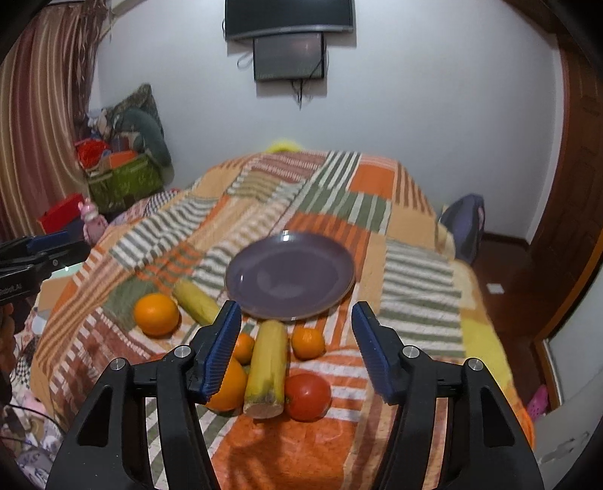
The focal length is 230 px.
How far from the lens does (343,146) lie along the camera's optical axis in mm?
1268

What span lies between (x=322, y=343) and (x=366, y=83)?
1.34m

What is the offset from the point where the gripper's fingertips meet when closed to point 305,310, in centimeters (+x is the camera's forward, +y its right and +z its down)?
(15.0, 1.2, 3.7)

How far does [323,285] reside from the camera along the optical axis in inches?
12.63

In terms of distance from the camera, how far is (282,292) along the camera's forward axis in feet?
1.05

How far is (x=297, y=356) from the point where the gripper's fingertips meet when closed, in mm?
133

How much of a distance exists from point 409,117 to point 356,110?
12.53 inches

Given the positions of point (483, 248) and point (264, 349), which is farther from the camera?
point (483, 248)

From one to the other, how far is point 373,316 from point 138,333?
0.30 meters

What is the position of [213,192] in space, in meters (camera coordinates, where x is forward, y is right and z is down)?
(0.584, -0.216, -0.155)

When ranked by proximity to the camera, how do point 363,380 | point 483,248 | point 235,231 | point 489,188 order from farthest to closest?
point 483,248, point 489,188, point 235,231, point 363,380

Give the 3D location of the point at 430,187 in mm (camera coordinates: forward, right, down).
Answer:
(1288, 879, -407)

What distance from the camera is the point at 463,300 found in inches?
11.61

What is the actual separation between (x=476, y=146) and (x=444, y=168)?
11.64 inches

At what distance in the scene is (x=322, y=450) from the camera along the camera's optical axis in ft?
0.49

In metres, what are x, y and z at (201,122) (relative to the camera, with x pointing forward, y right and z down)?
(1.289, -0.621, -0.846)

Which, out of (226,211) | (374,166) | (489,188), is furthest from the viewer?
(489,188)

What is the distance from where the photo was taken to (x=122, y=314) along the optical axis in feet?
0.84

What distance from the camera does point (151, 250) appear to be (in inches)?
15.56

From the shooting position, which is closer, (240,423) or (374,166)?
(240,423)

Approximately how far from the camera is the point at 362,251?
39.1 centimetres

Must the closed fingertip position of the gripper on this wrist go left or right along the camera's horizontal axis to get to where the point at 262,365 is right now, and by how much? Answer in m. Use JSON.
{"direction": "left", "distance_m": 0.030}

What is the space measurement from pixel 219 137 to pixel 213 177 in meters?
0.94

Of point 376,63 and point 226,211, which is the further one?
point 376,63

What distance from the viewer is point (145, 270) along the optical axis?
36.4cm

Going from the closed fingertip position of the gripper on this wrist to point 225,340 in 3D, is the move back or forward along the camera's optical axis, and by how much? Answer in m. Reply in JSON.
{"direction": "back", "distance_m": 0.044}

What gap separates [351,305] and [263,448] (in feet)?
0.67
